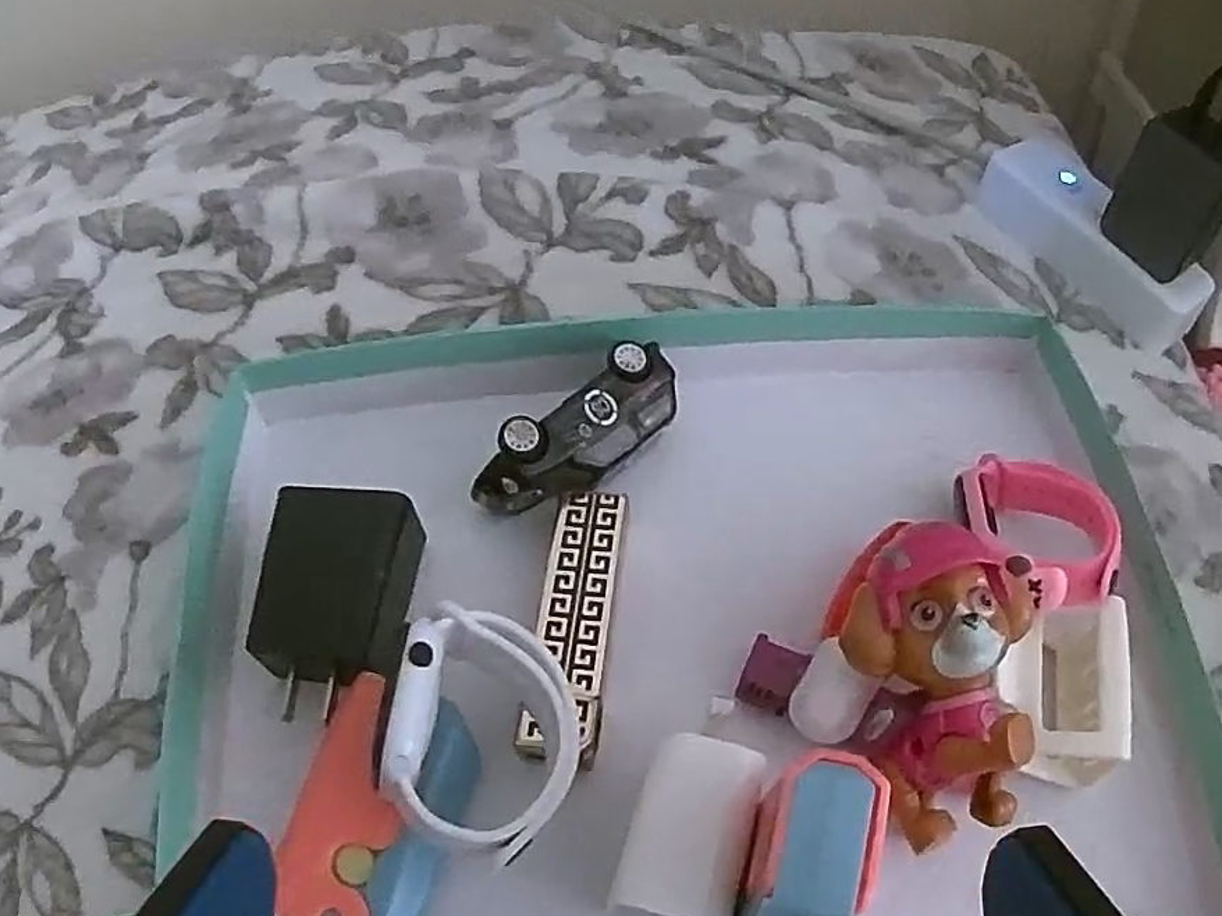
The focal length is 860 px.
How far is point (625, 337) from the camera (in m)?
0.28
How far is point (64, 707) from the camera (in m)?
0.24
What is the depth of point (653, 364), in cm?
26.0
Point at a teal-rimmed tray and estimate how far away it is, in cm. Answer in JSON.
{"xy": [993, 397], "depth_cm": 29.2}
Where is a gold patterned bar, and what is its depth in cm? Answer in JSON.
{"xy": [588, 600], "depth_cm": 23.5}
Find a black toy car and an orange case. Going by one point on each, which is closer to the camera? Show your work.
Black toy car: at (581, 429), depth ≈ 24.8 cm
Orange case: at (337, 837), depth ≈ 19.9 cm
Comparison: 19.9 < 24.8
Answer: orange case
